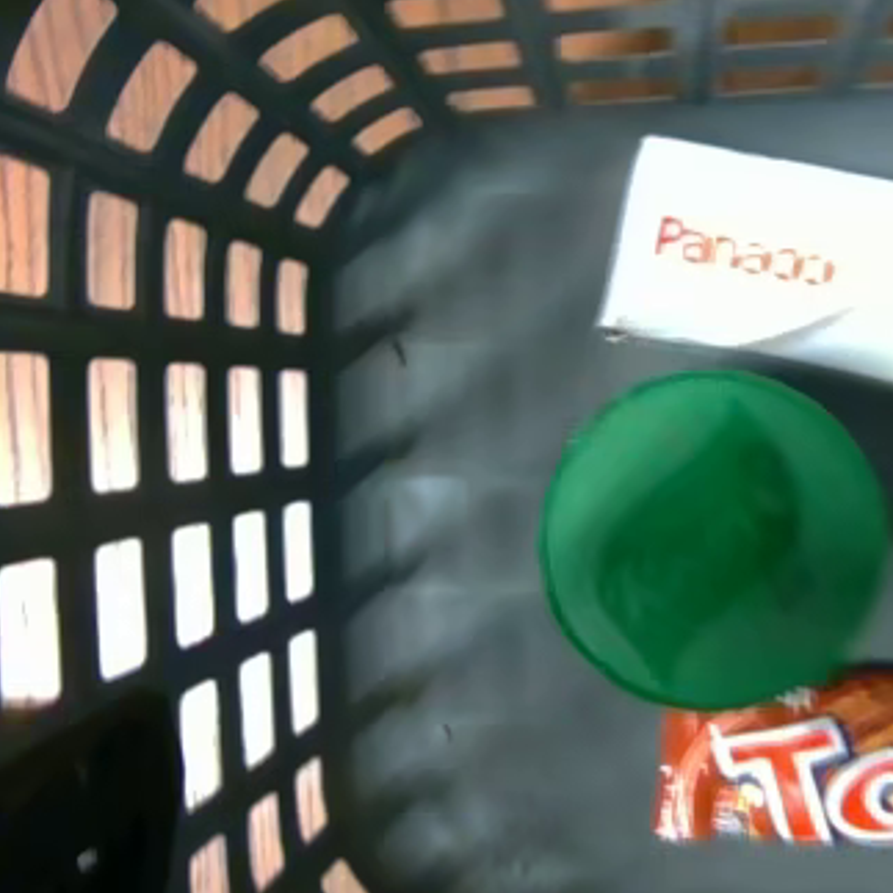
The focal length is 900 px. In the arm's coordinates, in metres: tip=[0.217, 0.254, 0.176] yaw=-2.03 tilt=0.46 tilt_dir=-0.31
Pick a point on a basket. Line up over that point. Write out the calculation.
Basket: pixel (92, 344)
Where the gripper would land: (592, 612)
Offset right in the image ~ -0.091 m
Offset up in the image ~ 0.047 m
Image right, in the arm's axes = (cos(yaw), sin(yaw)) = (cos(-2.03), sin(-2.03)) = (-0.443, -0.896)
Image up, in the arm's axes = (-sin(yaw), cos(yaw)) = (0.896, -0.443)
Move = offset right * image right + offset up * image up = -0.091 * (-0.443, -0.896) + 0.047 * (0.896, -0.443) = (0.082, 0.061) m
New position = tip + move = (0.217, 0.254) + (0.082, 0.061) = (0.299, 0.315) m
Distance to move = sqrt(0.082**2 + 0.061**2) = 0.102 m
Lined up already (within 0.02 m)? 0.102 >= 0.02, so no
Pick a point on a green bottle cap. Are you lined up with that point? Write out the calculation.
Green bottle cap: pixel (714, 537)
Where the gripper would land: (592, 612)
Offset right in the image ~ 0.021 m
Offset up in the image ~ 0.014 m
Image right, in the arm's axes = (cos(yaw), sin(yaw)) = (cos(-2.03), sin(-2.03)) = (-0.443, -0.896)
Image up, in the arm's axes = (-sin(yaw), cos(yaw)) = (0.896, -0.443)
Move = offset right * image right + offset up * image up = 0.021 * (-0.443, -0.896) + 0.014 * (0.896, -0.443) = (0.003, -0.025) m
New position = tip + move = (0.217, 0.254) + (0.003, -0.025) = (0.220, 0.229) m
Distance to move = sqrt(0.003**2 + (-0.025)**2) = 0.025 m
Lined up (within 0.02 m)? 0.025 >= 0.02, so no
